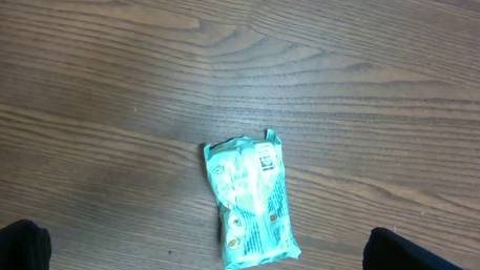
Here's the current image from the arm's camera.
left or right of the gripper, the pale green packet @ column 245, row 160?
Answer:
Looks like right.
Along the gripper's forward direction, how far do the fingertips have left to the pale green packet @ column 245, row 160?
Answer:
7.9 in ahead.
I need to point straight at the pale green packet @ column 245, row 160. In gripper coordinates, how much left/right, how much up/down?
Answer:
It's 1.6 in right and 4.0 in down in the gripper's frame.
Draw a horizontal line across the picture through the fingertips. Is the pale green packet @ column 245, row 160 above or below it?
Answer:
The pale green packet @ column 245, row 160 appears above the fingertips in the picture.
